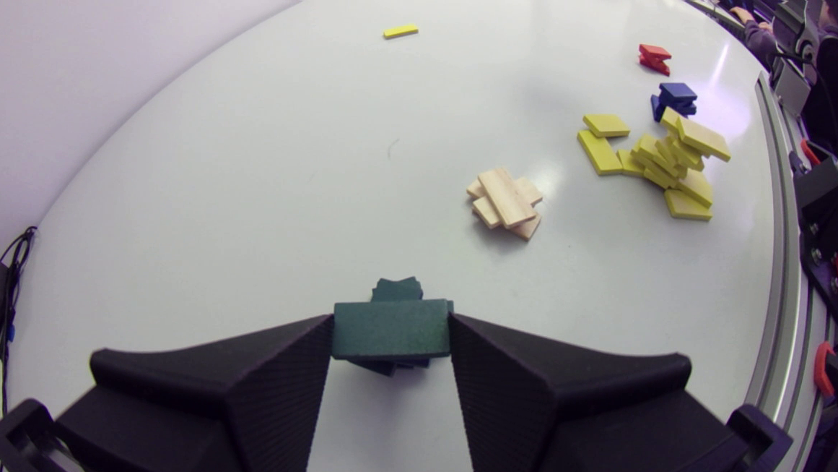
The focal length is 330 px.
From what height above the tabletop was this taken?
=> 16.5 cm
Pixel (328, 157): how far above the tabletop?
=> 0.0 cm
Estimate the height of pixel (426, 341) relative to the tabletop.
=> 2.8 cm
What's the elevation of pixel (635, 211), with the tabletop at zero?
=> 0.0 cm
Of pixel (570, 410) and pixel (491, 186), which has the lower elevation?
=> Pixel (491, 186)
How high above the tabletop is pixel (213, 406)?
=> 11.5 cm
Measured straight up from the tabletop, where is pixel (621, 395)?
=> 9.9 cm
